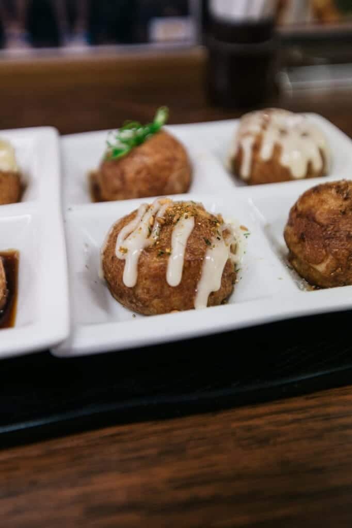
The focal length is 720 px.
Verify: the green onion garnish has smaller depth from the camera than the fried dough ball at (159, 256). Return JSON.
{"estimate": false}
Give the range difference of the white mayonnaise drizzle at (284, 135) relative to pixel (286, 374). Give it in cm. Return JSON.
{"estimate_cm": 6.7}
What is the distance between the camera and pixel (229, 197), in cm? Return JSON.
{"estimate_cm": 26.7}
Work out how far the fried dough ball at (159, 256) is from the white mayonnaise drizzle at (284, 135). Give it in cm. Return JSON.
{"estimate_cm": 9.4}
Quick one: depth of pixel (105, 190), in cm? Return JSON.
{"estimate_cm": 28.7}
